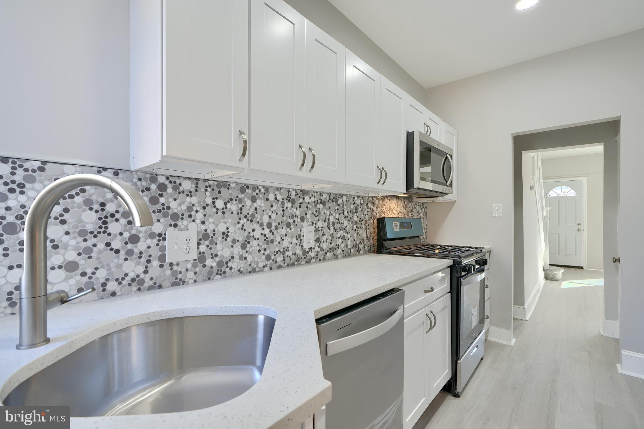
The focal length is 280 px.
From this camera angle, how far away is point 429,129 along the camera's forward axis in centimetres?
248

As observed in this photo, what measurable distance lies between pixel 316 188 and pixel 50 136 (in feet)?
3.73

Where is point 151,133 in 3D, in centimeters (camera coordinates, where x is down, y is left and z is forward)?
(-27, 56, 93)

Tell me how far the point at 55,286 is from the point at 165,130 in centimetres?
62

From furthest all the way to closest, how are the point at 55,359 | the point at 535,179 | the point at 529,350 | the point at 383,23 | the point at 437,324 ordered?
the point at 535,179
the point at 529,350
the point at 383,23
the point at 437,324
the point at 55,359

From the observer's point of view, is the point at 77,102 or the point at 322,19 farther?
the point at 322,19

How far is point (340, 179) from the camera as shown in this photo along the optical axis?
1522mm

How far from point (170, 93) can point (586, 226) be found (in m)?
7.88

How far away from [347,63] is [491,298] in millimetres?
2544

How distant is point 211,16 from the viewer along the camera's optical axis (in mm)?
979

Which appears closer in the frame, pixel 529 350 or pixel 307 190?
pixel 307 190

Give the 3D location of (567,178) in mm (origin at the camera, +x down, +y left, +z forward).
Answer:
(-778, -5237, 6020)

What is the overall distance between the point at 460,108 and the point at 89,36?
3.08m

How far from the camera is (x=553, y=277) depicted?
5.09 m

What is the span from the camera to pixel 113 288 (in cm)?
103

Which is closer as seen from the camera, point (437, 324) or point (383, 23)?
point (437, 324)

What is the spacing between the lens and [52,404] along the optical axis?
0.60 metres

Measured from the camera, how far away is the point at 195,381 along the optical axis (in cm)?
84

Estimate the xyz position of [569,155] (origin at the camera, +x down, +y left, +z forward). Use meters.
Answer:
(-1.25, -5.22, 5.95)

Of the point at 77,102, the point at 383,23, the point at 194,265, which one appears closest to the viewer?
the point at 77,102

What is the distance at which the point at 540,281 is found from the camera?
15.0ft

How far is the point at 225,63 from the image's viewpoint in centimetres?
102

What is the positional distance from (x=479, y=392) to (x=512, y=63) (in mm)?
2848
